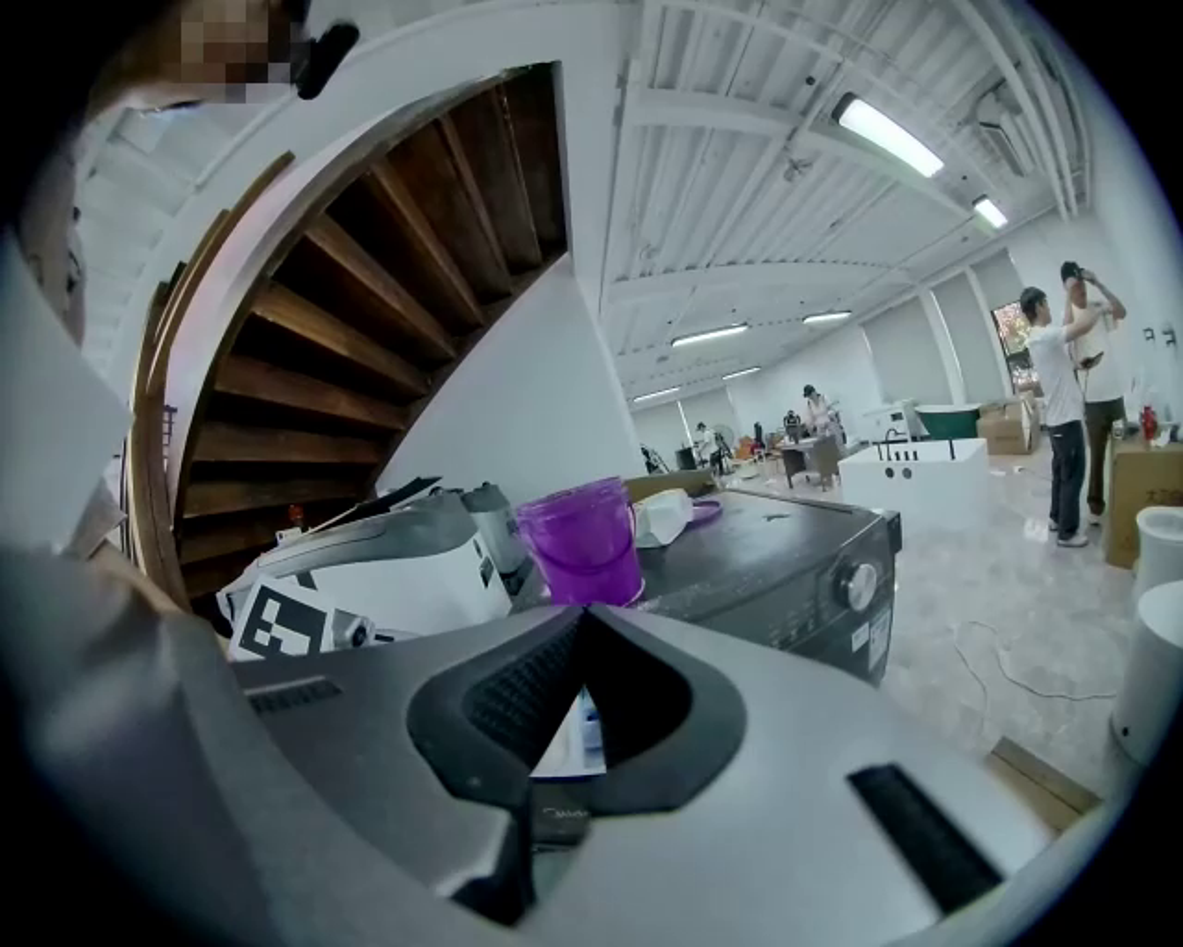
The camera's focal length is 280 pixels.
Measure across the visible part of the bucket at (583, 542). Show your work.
Actual size ≈ 13.4 cm
Edges: (536, 562), (633, 538)
Size in the image = √((633 - 536)² + (562 - 538)²) = 100 px
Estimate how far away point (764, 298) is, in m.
3.02
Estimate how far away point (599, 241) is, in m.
1.47
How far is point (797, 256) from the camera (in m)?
2.20
